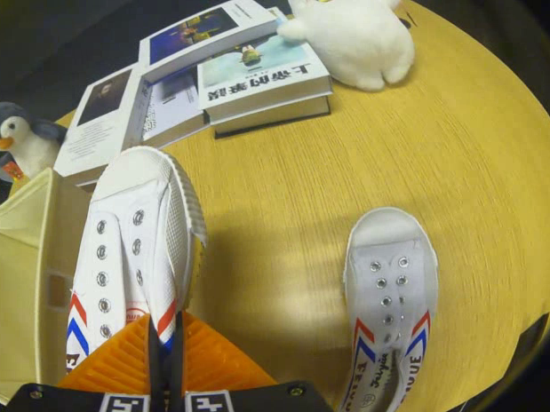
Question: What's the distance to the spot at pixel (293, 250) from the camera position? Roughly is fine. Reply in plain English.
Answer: The range from the camera to the spot at pixel (293, 250) is 313 mm.

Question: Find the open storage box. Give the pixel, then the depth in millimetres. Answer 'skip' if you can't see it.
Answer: (15, 298), 256 mm

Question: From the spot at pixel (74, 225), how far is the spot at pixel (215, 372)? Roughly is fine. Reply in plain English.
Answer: As the crow flies, the spot at pixel (74, 225) to the spot at pixel (215, 372) is 213 mm.

